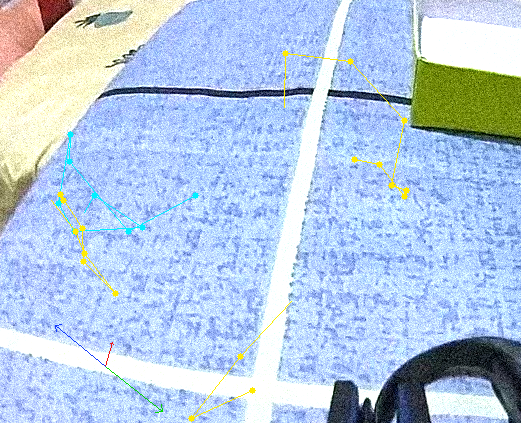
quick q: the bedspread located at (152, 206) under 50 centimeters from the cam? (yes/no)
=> Yes
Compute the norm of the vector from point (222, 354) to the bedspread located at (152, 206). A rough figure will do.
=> 8 centimeters
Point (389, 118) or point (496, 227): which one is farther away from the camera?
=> Point (389, 118)
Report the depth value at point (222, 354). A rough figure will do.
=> 14 centimeters
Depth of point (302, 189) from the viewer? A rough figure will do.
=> 18 centimeters
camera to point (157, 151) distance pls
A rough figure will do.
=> 22 centimeters
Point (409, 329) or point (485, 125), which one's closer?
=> Point (409, 329)
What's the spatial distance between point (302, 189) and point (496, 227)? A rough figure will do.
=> 8 centimeters
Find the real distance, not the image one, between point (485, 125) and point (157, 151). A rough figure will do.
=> 15 centimeters
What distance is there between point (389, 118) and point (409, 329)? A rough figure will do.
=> 11 centimeters
